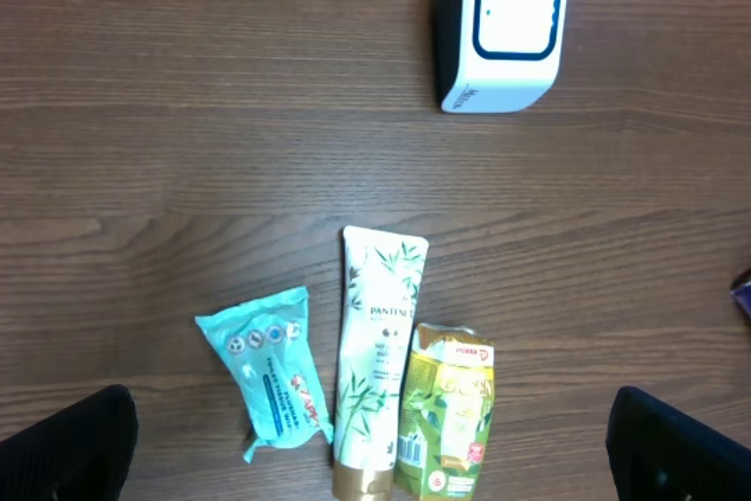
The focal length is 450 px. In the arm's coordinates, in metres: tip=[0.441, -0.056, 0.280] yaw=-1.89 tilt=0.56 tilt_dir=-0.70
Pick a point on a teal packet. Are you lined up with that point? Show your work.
Teal packet: pixel (256, 333)
Spot straight below the gripper: (285, 314)
Offset right in the picture: about -0.022 m
Offset up in the picture: about -0.014 m
Picture right, in the arm's axes = (cos(yaw), sin(yaw)) = (cos(-1.89), sin(-1.89)) = (-0.314, -0.949)
Picture up, in the arm's axes = (-sin(yaw), cos(yaw)) = (0.949, -0.314)
Move = offset right * picture right + offset up * picture up = -0.022 * (-0.314, -0.949) + (-0.014) * (0.949, -0.314) = (-0.006, 0.025) m
Target = tip + move = (0.441, -0.056) + (-0.006, 0.025) = (0.435, -0.031) m
Distance to move = sqrt((-0.006)^2 + 0.025^2) = 0.026 m
Lined up (within 0.02 m)? 0.026 >= 0.02, so no
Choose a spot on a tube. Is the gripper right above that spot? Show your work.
Tube: pixel (383, 255)
Spot straight below the gripper: (285, 314)
Offset right in the picture: about 0.079 m
Offset up in the picture: about 0.048 m
Picture right, in the arm's axes = (cos(yaw), sin(yaw)) = (cos(-1.89), sin(-1.89)) = (-0.314, -0.949)
Picture up, in the arm's axes = (-sin(yaw), cos(yaw)) = (0.949, -0.314)
Move = offset right * picture right + offset up * picture up = 0.079 * (-0.314, -0.949) + 0.048 * (0.949, -0.314) = (0.021, -0.090) m
Target = tip + move = (0.441, -0.056) + (0.021, -0.090) = (0.462, -0.146) m
Distance to move = sqrt(0.021^2 + (-0.090)^2) = 0.092 m
Lined up (within 0.02 m)? 0.092 >= 0.02, so no
